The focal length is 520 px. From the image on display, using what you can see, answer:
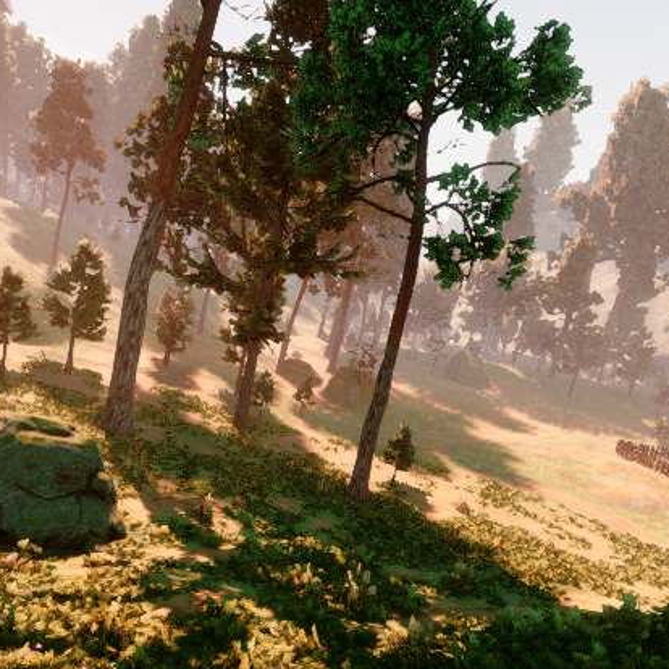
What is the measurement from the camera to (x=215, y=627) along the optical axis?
7306mm

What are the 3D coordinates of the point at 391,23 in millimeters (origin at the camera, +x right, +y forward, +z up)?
(1976, 19421, 11106)

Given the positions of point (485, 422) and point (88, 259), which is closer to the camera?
point (88, 259)

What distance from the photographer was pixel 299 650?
7056mm

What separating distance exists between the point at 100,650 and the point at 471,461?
1500 inches

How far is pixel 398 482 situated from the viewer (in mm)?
30633

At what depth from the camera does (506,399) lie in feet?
258

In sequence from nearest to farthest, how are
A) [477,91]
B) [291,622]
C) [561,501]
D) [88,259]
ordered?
1. [291,622]
2. [477,91]
3. [88,259]
4. [561,501]

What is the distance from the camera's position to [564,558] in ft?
75.2

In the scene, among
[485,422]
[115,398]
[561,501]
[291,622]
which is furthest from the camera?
[485,422]

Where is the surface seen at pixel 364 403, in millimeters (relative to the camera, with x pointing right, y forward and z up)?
(2928, 53785, -7340)

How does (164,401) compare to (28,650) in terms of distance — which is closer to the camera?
(28,650)

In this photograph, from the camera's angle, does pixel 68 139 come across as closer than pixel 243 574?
No

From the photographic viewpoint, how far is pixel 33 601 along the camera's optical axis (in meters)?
7.77

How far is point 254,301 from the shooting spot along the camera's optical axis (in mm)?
35376

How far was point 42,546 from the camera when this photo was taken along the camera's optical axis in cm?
1033

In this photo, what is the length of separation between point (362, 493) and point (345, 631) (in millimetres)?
15797

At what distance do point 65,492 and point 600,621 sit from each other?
35.8ft

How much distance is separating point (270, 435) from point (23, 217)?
6351cm

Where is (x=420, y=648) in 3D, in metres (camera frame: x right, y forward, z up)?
(1.16, 6.89, -4.30)

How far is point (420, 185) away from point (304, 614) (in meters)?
18.1

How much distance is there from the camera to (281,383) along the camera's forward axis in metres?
57.1

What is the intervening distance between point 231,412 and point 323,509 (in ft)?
62.7
